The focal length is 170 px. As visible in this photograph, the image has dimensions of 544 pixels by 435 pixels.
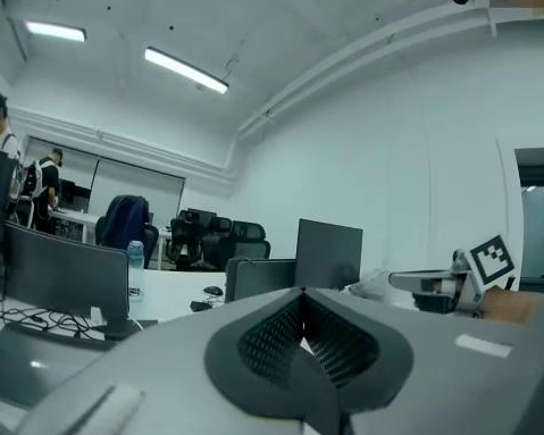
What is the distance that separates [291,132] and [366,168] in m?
1.476

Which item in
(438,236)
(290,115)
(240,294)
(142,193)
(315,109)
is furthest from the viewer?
(142,193)

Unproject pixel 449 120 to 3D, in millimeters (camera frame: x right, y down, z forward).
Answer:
(1249, -688, 713)

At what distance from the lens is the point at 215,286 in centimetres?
92.7

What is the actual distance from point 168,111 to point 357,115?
3.209m

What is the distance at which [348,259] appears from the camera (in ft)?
3.073

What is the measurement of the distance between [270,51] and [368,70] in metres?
1.340

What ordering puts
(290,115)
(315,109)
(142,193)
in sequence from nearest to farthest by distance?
(315,109)
(290,115)
(142,193)

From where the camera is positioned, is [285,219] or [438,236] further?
[285,219]

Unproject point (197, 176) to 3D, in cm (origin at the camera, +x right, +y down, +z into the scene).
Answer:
(-155.6, -81.5, 340.0)

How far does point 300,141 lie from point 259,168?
3.346 ft

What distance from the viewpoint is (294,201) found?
6.732ft

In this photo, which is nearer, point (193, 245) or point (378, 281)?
point (378, 281)

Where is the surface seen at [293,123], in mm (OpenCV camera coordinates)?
(297, -1444, 2373)

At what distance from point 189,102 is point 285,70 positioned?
199.3 centimetres

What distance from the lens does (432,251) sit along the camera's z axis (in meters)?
0.807

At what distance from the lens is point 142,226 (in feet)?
3.839

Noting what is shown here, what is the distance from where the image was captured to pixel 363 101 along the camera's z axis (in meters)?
1.374

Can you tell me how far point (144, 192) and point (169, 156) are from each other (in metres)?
0.947

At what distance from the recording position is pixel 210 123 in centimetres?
312.7

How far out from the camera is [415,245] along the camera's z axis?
91.1 centimetres

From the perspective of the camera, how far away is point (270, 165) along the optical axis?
2663mm

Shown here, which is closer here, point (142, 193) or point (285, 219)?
point (285, 219)
